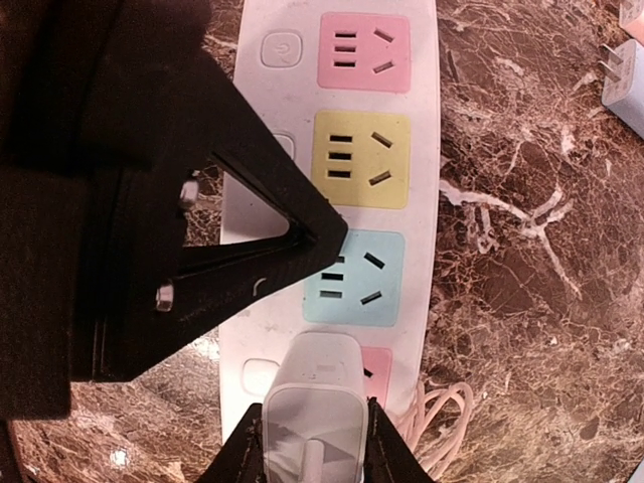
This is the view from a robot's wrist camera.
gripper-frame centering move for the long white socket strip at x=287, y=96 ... left by 0.4 inches; up by 3.3 inches
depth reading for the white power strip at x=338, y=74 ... 4.5 inches
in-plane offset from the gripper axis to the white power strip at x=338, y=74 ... right by 0.3 inches; up by 3.6 inches
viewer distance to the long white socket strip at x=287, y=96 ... 4.6 inches
